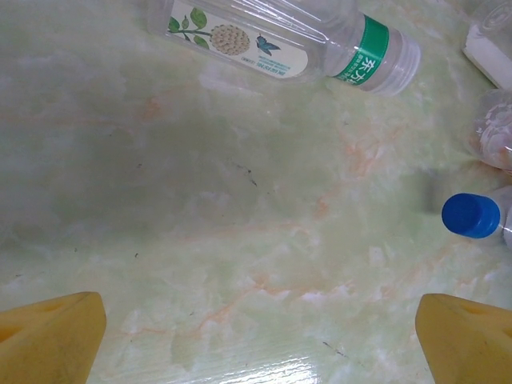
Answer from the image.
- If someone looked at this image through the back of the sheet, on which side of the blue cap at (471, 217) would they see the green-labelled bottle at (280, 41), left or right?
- Right
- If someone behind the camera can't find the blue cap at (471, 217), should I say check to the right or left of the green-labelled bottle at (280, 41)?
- Right
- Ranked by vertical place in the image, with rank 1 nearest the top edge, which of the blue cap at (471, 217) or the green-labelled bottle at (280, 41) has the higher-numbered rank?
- The blue cap
